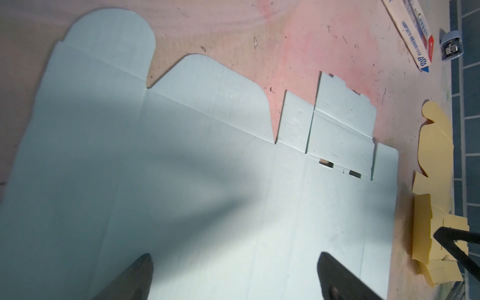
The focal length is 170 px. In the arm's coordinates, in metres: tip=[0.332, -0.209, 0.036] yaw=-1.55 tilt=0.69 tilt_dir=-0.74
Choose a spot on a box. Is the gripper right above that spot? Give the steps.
Box: at (405, 11)
Spot straight below the gripper: (212, 242)
Error right in the image ≈ 0.296 m
Error up in the image ≈ 0.261 m
Image right, in the arm's axes = (cos(yaw), sin(yaw)) = (cos(-1.55), sin(-1.55)) = (0.021, -1.000)
Image up, in the arm's axes = (-sin(yaw), cos(yaw)) = (1.000, 0.021)
Move = error right × image right + error up × image up = 0.296 × (0.021, -1.000) + 0.261 × (1.000, 0.021) = (0.267, -0.291) m
Target = tip + move = (0.332, -0.209) + (0.267, -0.291) = (0.599, -0.500) m
Distance to move = √(0.267² + (-0.291)²) = 0.395 m
Lined up (within 0.02 m)? 0.395 ≥ 0.02, so no
